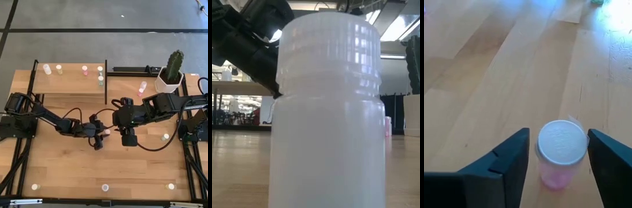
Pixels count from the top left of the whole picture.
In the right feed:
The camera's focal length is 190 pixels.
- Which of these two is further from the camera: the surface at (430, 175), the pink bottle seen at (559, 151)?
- Between the surface at (430, 175) and the pink bottle seen at (559, 151), the one lying at greater depth is the pink bottle seen at (559, 151).
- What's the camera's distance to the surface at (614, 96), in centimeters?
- Measured from the camera, the surface at (614, 96) is 19.0 centimeters away.
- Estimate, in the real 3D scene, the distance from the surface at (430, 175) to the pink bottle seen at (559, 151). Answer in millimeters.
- Measured point to point, the surface at (430, 175) and the pink bottle seen at (559, 151) are 66 millimeters apart.
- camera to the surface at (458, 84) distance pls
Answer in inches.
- From where the picture was taken, the surface at (458, 84) is about 8.3 inches away.
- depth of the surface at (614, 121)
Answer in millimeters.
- Measured from the camera, the surface at (614, 121) is 172 millimeters away.
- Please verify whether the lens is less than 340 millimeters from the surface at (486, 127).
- Yes.
